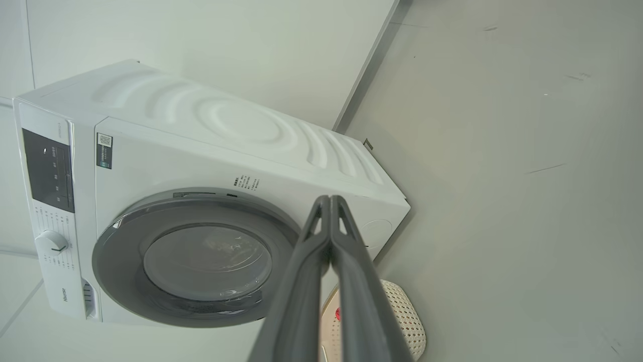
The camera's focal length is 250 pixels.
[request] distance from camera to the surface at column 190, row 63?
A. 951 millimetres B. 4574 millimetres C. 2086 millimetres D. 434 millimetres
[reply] A.
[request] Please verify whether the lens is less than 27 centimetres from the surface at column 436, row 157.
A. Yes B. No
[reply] B.
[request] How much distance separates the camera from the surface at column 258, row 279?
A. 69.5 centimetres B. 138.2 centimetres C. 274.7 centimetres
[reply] A.
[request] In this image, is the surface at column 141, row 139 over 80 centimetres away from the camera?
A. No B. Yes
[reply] A.
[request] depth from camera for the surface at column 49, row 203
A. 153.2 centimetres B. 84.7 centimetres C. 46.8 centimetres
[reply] C.
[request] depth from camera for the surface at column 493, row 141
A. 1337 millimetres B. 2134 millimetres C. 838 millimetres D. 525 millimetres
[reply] D.
